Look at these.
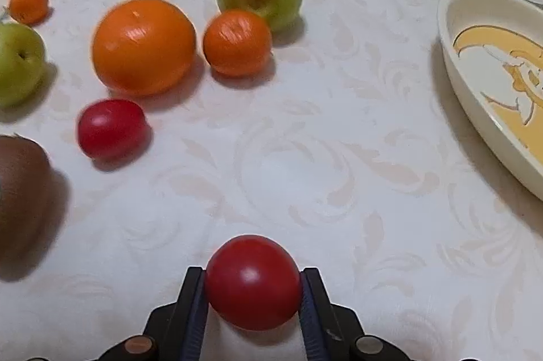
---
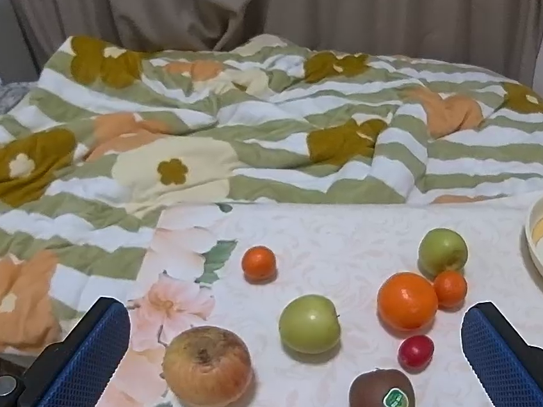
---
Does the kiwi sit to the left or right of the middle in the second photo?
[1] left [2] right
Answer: 2
